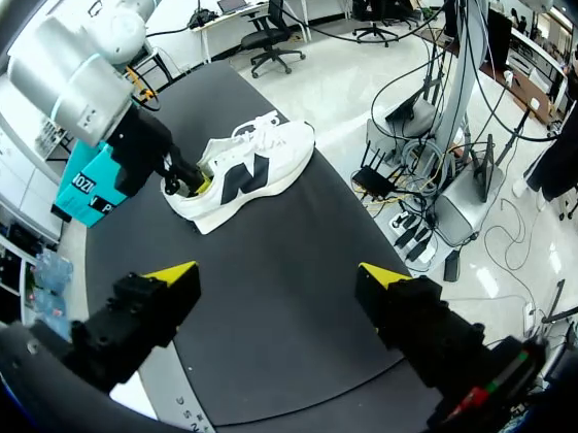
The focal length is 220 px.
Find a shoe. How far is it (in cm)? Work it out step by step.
Position in the image: (250, 165)
Edge pixels: (225, 139), (257, 197)
Apparent span = sqrt((257 - 225)**2 + (197 - 139)**2) = 66 px
True span ~ 11.5 cm
Depth = focal length * true span / apparent span = 220 * 11.5 / 66 = 38.3 cm
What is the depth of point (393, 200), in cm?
95.3
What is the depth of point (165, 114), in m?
0.705
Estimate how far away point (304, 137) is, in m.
0.379
